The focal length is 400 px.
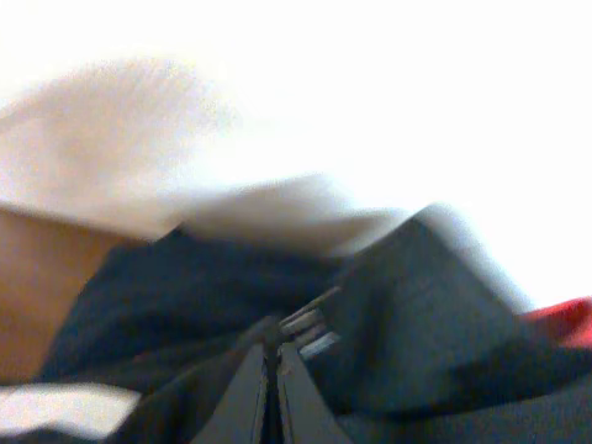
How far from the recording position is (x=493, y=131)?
0.491ft

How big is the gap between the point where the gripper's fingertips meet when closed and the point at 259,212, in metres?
0.142

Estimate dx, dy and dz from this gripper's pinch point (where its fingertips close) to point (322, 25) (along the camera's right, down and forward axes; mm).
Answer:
(15, -99, 38)

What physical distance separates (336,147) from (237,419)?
134mm

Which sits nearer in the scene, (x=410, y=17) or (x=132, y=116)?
(x=410, y=17)

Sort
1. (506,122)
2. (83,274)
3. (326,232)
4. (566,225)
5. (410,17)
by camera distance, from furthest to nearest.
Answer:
1. (83,274)
2. (326,232)
3. (566,225)
4. (506,122)
5. (410,17)

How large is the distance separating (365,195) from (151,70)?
4.39 inches

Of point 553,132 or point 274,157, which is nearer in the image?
point 553,132

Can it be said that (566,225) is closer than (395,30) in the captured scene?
No

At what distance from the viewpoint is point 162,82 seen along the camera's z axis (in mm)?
170

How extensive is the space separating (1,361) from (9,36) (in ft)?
0.639

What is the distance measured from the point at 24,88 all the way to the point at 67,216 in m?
0.133

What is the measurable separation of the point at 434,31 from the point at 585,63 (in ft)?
0.149

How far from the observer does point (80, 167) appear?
0.242m

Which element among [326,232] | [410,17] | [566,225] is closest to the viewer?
[410,17]

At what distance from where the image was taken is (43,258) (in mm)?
288

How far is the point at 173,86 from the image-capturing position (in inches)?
6.71

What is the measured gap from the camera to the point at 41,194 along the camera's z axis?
0.939 ft

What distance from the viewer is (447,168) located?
169 mm

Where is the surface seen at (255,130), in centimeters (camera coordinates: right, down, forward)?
(-1.8, -4.1, 17.9)

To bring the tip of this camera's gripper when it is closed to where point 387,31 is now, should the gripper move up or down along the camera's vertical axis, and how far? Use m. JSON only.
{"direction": "up", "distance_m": 0.095}

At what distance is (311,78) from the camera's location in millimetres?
150

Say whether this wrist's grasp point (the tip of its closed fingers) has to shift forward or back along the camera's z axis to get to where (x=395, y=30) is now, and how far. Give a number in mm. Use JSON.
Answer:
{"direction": "forward", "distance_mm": 34}

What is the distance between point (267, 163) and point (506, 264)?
0.132 metres

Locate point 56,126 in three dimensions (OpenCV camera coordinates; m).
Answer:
(-0.134, -0.054, 0.216)

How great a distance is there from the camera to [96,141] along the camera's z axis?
8.52 inches

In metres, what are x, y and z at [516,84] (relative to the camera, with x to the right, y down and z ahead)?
(0.072, -0.045, 0.134)
